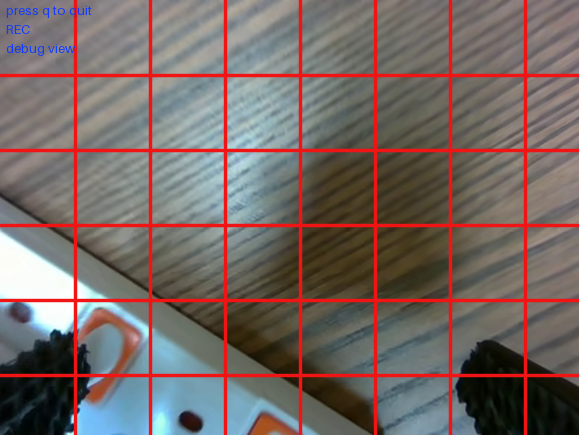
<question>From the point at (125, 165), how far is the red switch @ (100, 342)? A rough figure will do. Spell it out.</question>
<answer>five centimetres</answer>
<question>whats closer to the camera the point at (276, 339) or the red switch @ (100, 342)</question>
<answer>the red switch @ (100, 342)</answer>
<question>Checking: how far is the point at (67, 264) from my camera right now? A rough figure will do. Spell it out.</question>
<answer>eleven centimetres</answer>
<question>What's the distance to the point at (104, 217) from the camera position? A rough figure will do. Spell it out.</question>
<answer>twelve centimetres</answer>
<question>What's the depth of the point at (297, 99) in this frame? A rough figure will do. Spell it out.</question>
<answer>twelve centimetres</answer>
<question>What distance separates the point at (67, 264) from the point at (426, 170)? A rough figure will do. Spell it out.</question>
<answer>eleven centimetres</answer>
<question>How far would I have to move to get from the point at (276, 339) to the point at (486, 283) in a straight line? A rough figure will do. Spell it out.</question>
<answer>seven centimetres</answer>
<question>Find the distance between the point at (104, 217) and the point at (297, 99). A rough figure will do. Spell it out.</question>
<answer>seven centimetres</answer>
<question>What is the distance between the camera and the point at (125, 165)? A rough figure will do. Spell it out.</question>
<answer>twelve centimetres</answer>
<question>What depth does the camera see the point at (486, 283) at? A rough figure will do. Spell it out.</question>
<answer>twelve centimetres</answer>
